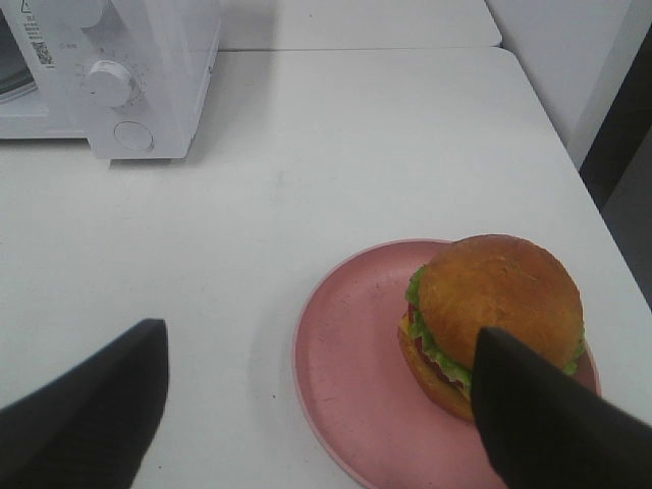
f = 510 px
the microwave at pixel (123,71) L-R distance from jaws - Left 17.2cm
the microwave at pixel (123,71) range from camera - 44.3cm
Tool tip up/down in camera frame to the microwave at pixel (123,71) - Up
